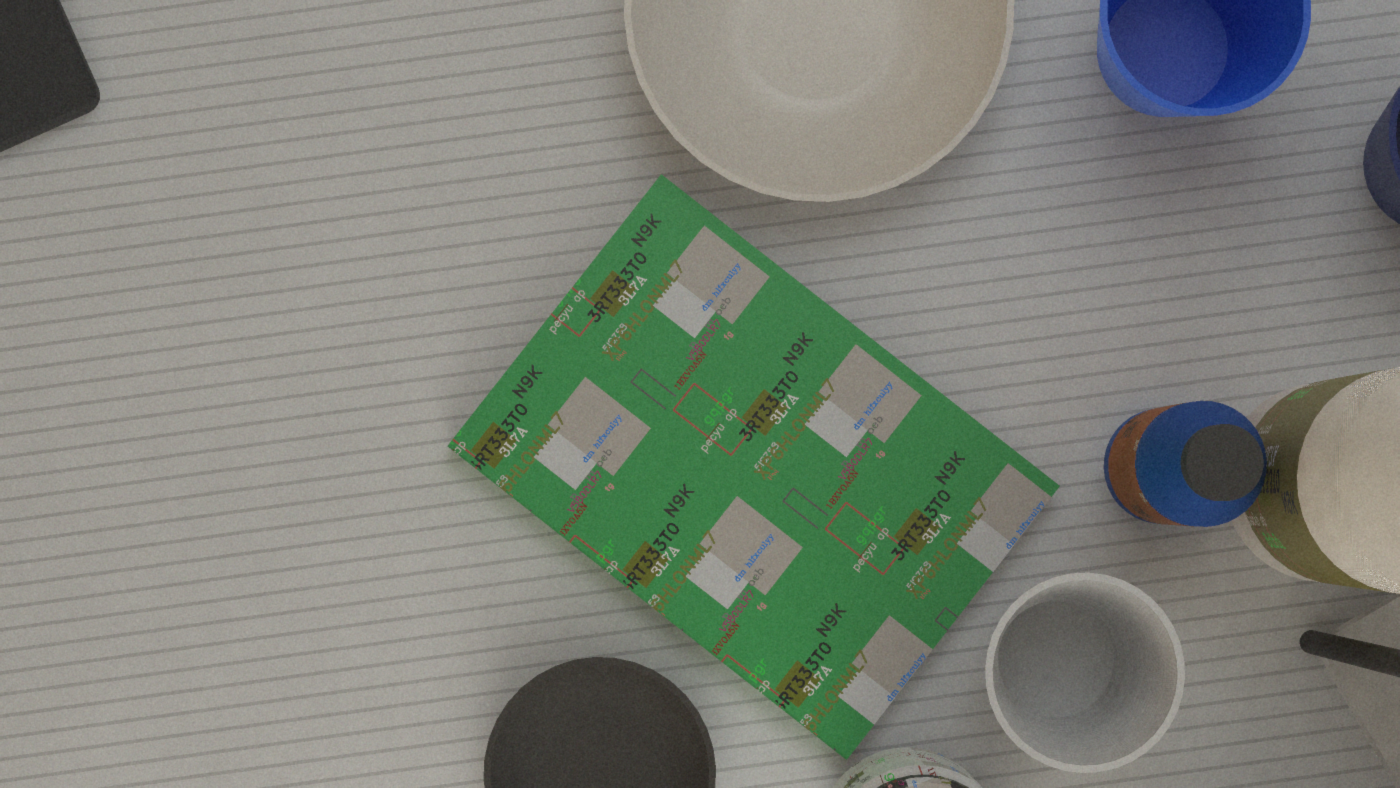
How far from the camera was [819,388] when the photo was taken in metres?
1.242

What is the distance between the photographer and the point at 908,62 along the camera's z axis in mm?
1259

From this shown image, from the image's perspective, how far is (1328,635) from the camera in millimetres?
1213

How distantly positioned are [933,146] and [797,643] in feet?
0.731

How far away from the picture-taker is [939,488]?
1.240m

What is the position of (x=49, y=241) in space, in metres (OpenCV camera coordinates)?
(-0.287, -0.067, 1.260)

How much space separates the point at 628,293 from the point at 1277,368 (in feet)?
0.946

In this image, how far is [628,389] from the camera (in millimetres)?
1242

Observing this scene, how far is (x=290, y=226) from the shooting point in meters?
1.261

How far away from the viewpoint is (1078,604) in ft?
4.092

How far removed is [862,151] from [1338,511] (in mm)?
302

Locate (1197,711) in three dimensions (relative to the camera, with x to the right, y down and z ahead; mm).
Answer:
(219, 140, 1254)

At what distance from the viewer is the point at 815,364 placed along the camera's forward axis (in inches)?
48.90

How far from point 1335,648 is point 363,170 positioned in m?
0.467
